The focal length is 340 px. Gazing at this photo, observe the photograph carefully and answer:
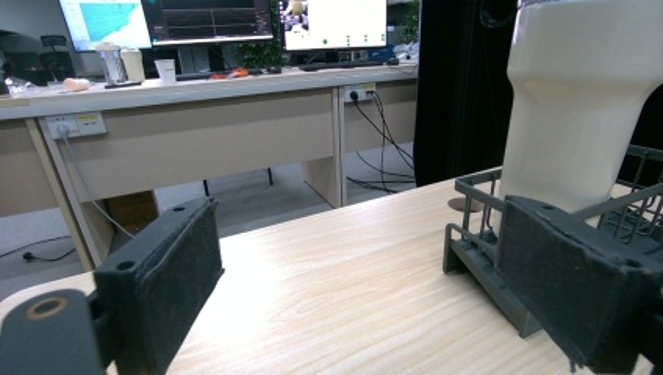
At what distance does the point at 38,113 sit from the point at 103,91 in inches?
8.57

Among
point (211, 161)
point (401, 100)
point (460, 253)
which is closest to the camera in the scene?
point (460, 253)

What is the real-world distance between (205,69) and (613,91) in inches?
77.20

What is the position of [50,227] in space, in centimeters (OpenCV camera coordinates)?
(-154.9, 22.6, 186.4)

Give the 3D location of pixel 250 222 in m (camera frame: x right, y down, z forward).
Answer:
(-0.429, 0.196, 1.845)

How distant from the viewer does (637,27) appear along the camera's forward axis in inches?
7.71

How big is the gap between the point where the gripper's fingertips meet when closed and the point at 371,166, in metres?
2.369

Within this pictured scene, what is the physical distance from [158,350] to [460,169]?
63.46 inches

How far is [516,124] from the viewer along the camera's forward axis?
268mm

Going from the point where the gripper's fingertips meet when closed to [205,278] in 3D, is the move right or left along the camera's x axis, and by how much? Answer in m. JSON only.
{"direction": "left", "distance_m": 0.043}

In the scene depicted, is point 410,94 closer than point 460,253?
No

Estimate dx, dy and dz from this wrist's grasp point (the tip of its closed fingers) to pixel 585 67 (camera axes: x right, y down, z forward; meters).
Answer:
(0.150, -0.081, 0.099)

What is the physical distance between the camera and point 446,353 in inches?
10.01

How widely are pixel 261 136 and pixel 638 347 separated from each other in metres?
1.576

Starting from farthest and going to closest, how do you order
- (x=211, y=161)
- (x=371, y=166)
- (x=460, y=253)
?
(x=371, y=166) > (x=211, y=161) > (x=460, y=253)

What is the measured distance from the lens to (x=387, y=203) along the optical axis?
0.504m

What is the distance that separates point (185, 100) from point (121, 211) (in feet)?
2.572

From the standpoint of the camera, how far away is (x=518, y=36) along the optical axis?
0.245 metres

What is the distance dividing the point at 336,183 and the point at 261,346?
1603 millimetres

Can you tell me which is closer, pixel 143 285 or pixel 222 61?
pixel 143 285

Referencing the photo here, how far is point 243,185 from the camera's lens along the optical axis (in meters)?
2.369

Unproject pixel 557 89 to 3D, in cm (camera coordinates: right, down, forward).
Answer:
(15.4, -6.6, 22.8)

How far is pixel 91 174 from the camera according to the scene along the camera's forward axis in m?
1.341

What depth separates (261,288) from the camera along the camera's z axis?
1.096ft

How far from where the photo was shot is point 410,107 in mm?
1829

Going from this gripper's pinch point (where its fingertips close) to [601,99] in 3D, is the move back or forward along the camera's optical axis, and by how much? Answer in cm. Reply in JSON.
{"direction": "forward", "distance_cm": 10.5}

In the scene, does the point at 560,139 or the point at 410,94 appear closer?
the point at 560,139
